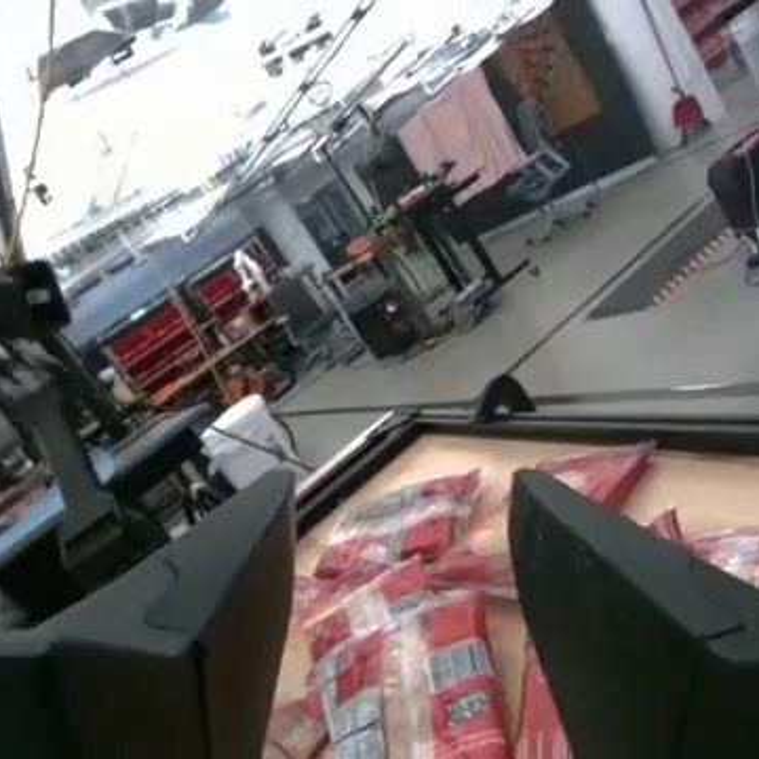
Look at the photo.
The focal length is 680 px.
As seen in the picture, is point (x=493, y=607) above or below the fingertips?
Point (x=493, y=607) appears below the fingertips in the picture.
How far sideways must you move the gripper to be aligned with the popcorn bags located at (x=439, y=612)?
0.050 m right.
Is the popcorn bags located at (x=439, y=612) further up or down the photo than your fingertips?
The popcorn bags located at (x=439, y=612) is further down in the photo.
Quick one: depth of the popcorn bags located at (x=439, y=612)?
About 0.427 m from the camera.
